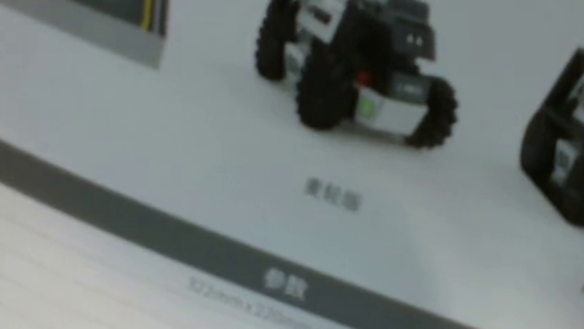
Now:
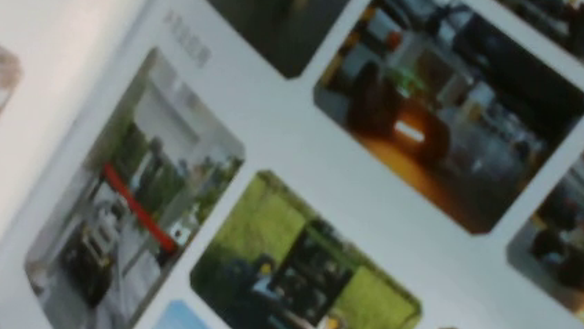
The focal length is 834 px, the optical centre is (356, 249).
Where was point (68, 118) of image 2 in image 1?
out of view
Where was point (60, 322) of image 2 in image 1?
out of view
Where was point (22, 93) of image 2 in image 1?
out of view
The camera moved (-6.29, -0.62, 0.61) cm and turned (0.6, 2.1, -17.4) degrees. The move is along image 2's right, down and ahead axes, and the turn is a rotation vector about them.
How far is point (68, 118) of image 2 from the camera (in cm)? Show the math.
In image 1: out of view, so can't triangulate
Estimated depth ≈ 19.5 cm
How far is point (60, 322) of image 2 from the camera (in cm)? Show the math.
In image 1: out of view, so can't triangulate
Estimated depth ≈ 18.0 cm
